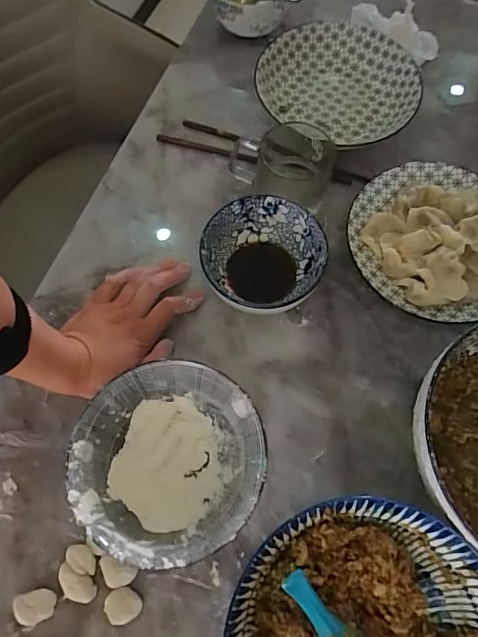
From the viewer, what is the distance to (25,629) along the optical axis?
395 mm

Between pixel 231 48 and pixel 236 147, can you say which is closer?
pixel 236 147

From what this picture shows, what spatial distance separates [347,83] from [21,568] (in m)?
0.669

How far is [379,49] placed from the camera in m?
0.612

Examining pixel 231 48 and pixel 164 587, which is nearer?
pixel 164 587

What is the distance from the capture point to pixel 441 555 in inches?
14.49

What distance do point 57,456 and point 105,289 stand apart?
0.173 m

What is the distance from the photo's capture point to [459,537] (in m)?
0.345

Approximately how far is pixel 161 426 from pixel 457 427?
0.891 ft

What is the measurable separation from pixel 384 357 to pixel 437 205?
18.9cm

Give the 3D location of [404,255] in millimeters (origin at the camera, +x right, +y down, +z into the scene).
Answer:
(175, -67, 494)

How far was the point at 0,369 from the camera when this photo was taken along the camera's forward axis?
1.161ft

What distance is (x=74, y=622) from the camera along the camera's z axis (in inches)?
15.65

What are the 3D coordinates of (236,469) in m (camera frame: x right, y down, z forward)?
(-0.002, 0.133, 0.412)

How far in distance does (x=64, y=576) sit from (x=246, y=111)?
1.912 ft

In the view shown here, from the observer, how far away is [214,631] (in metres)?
0.395

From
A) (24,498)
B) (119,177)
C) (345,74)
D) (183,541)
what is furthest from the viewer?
(345,74)

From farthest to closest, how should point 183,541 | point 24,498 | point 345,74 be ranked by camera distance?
point 345,74, point 24,498, point 183,541

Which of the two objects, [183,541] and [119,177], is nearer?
[183,541]

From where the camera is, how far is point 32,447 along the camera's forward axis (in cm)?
45.1

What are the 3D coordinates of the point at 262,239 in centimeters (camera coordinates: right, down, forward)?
(2.7, -8.9, 52.3)

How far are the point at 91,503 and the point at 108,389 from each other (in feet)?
0.297

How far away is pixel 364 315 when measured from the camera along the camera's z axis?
1.664 feet
